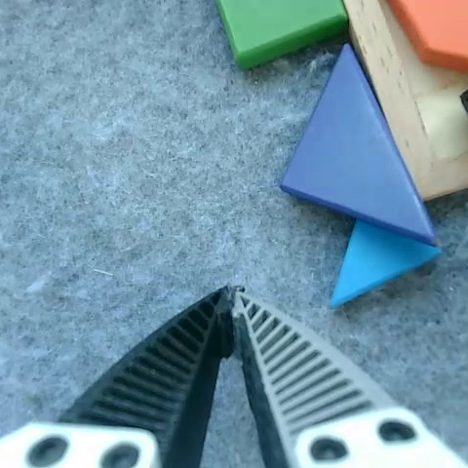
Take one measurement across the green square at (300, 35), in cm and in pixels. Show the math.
Actual span ≈ 3.7 cm
Opposite edges: (227, 35), (346, 35)
Span in pixels = 346 - 227 = 119 px
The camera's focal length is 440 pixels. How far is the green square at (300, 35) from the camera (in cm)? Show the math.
Depth = focal length · actual span / span in pixels = 440 · 3.7 / 119 = 13.7 cm
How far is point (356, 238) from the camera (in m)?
0.123
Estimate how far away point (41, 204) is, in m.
0.149
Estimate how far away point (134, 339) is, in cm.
14.0
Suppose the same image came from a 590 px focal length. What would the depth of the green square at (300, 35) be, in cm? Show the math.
Depth = focal length · actual span / span in pixels = 590 · 3.7 / 119 = 18.3 cm
